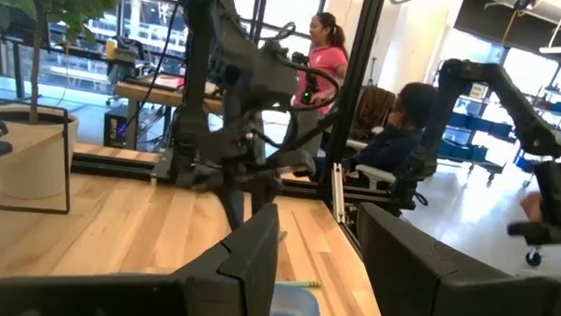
true distance the spot at pixel (365, 122) to the spot at pixel (234, 18) = 2.40 m.
the spot at pixel (431, 212) range from camera = 3.09 m.
distance the spot at pixel (59, 68) to the spot at pixel (431, 186) = 4.79 m.
viewer distance to the spot at pixel (431, 186) = 3.94 m.
measured depth of the spot at pixel (59, 68) = 3.53 m.
which farther the spot at pixel (27, 130) or the spot at pixel (365, 122) = The spot at pixel (365, 122).
